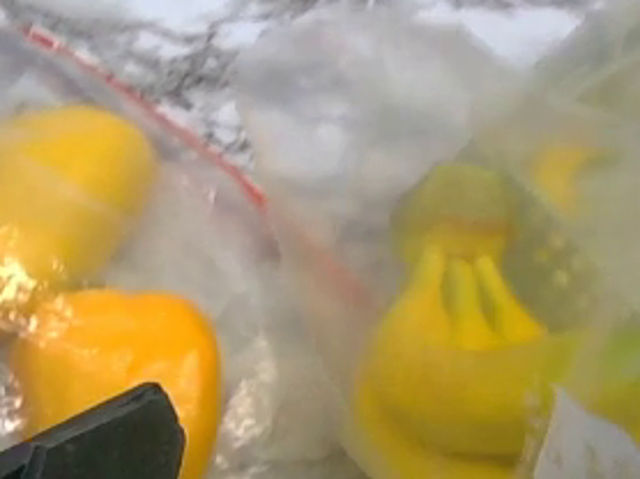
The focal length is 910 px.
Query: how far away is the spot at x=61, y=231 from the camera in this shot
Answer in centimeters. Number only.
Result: 34.7
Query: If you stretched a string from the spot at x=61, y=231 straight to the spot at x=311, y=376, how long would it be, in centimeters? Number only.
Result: 12.7
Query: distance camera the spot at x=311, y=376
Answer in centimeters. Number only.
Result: 41.1
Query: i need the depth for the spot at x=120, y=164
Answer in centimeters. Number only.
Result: 38.2
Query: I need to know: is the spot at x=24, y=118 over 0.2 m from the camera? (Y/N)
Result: Y.
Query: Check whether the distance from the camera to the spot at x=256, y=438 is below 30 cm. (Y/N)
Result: N.
